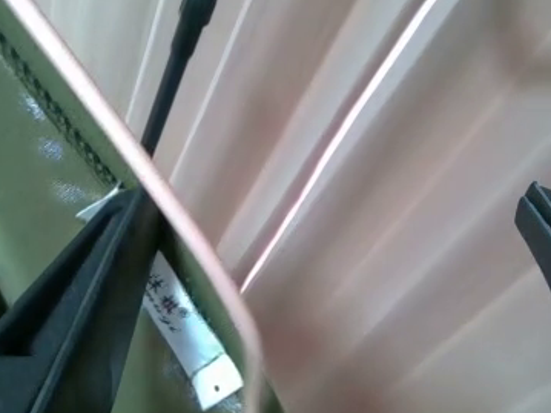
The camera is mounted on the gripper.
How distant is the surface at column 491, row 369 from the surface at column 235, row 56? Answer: Around 52.8 cm.
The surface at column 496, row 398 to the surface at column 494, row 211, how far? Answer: Around 26.6 cm.
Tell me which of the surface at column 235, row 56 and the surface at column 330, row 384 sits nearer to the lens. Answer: The surface at column 235, row 56.
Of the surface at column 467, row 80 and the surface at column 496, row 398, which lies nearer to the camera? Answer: The surface at column 467, row 80.
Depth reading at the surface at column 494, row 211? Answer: Around 52.4 cm.
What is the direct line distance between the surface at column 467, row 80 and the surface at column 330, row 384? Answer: Around 54.9 cm.
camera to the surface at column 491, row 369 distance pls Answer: Around 60.4 cm.
